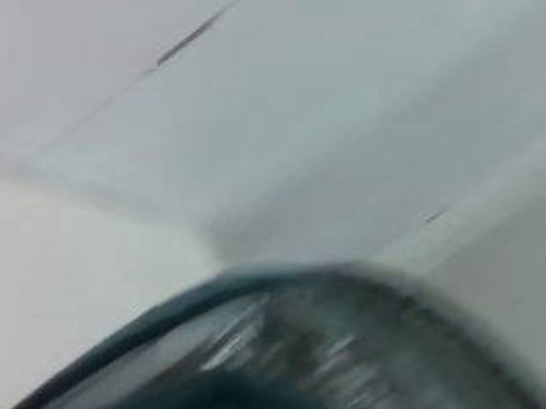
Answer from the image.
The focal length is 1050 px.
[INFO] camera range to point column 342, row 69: 70.2 centimetres.
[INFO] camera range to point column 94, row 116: 57.5 centimetres.
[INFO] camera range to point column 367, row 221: 103.2 centimetres.
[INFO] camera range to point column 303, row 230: 94.9 centimetres.
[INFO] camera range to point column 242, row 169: 75.6 centimetres.
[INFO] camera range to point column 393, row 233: 111.7 centimetres.
